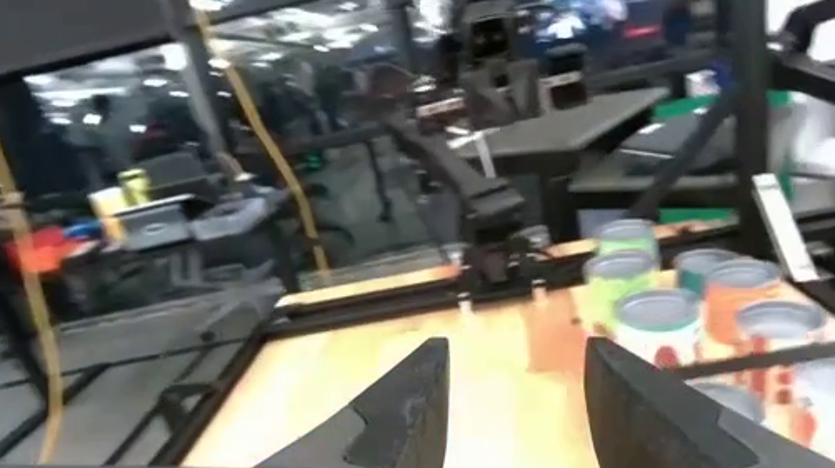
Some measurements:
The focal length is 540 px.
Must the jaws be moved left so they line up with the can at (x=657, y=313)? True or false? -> false
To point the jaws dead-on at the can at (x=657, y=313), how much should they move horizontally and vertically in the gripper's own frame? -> 13.9 centimetres right, then 12.6 centimetres down
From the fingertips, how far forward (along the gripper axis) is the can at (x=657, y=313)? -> 28.6 centimetres
